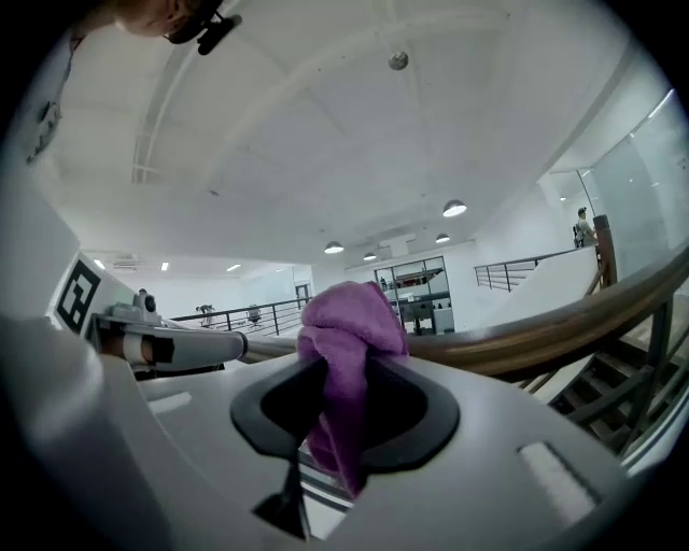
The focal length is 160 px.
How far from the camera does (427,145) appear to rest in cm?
262.4

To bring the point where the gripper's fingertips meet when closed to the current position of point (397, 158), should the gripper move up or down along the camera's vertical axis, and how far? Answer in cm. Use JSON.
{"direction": "up", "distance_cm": 248.7}

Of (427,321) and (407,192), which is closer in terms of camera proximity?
(407,192)

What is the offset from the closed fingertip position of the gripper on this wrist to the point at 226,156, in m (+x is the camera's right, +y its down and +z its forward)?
(-2.079, -2.008, 1.914)

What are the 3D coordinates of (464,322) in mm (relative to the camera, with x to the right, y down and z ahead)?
(5193, 2311, 6192)

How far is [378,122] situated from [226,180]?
10.246 feet

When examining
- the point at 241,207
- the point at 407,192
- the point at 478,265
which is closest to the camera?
the point at 241,207

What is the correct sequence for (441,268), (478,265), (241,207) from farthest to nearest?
(441,268) → (478,265) → (241,207)

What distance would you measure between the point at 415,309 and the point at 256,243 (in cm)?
726.3

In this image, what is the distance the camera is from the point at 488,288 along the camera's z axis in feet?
16.044

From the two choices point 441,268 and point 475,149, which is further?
point 441,268

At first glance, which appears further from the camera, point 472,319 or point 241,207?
point 472,319

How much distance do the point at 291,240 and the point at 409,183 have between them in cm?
377.8

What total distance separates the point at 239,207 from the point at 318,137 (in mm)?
2377

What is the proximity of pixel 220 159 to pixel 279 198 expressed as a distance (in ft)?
5.859

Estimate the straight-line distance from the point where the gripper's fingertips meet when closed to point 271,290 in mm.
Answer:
7742

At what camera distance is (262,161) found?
2.518m

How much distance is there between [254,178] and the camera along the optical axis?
2851mm

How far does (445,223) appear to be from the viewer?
5.882 m

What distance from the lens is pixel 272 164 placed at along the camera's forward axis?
8.687 feet

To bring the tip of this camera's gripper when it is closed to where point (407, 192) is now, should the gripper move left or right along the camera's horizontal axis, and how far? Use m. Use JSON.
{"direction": "right", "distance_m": 1.675}

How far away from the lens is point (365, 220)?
18.340ft

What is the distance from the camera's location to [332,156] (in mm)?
2826

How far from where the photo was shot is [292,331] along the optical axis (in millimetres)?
4332

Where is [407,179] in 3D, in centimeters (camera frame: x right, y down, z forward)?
(149.5, -234.8, 368.1)

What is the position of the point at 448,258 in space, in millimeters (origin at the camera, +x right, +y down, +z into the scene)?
(4553, -558, 6724)

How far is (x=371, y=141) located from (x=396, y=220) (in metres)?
3.558
